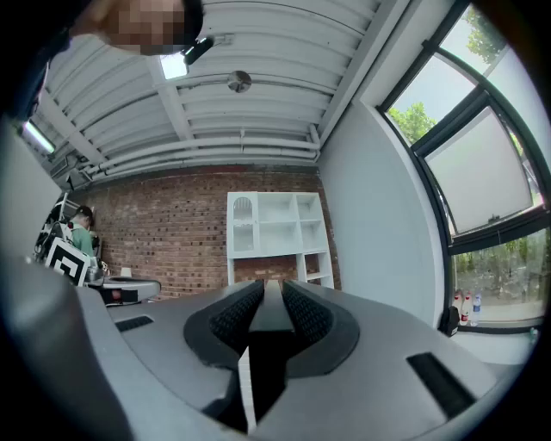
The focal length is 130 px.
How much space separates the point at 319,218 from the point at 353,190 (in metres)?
0.409

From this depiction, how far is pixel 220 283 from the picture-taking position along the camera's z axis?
1135 millimetres

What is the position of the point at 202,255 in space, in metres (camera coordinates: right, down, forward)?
(-0.728, 0.354, 1.178)

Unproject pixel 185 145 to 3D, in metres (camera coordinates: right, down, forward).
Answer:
(-0.910, -0.748, 1.055)

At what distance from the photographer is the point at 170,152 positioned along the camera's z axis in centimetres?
117.5

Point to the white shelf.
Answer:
(274, 226)

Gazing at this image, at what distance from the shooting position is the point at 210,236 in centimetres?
123.3

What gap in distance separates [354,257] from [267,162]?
54.59 inches

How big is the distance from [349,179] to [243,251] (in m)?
1.146

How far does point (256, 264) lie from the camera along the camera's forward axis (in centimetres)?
125.2

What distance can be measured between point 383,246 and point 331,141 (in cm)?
119.9

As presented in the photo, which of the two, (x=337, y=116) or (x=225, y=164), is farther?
(x=225, y=164)

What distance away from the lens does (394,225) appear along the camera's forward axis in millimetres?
674

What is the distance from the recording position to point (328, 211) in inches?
56.42

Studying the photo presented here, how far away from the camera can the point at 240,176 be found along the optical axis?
142.7 centimetres

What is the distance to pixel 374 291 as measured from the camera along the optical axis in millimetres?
794

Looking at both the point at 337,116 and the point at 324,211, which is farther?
the point at 324,211

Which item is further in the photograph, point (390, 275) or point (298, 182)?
point (298, 182)
